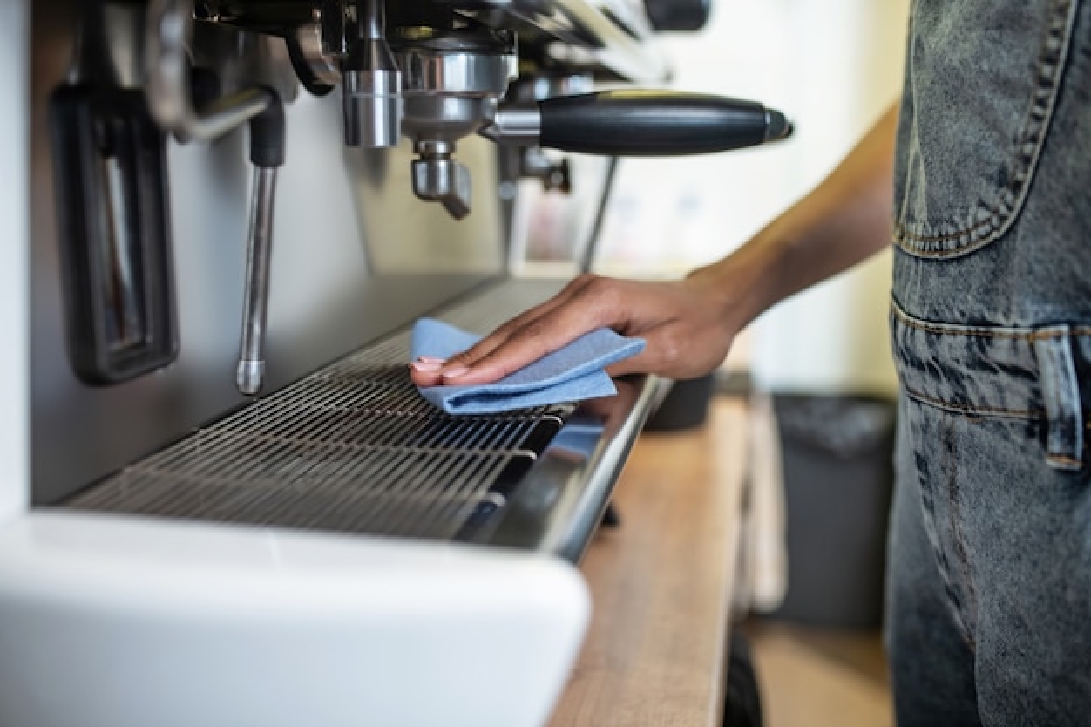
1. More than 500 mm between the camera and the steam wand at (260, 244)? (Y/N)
Y
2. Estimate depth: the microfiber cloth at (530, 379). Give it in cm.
101.9 cm
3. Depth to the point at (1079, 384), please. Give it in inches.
35.8 in
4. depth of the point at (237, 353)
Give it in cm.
103.6 cm
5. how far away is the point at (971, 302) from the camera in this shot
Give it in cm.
96.2 cm
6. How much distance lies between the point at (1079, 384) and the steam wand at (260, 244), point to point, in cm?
43.1 cm
